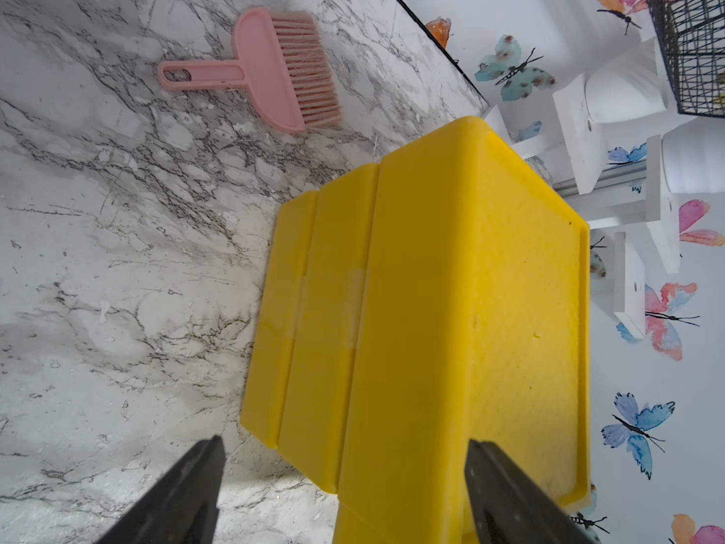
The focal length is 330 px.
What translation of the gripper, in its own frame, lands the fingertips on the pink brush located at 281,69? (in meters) You'd move 0.06 m to the left, 0.10 m up and 0.34 m forward.
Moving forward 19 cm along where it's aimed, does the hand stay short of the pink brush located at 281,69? Yep
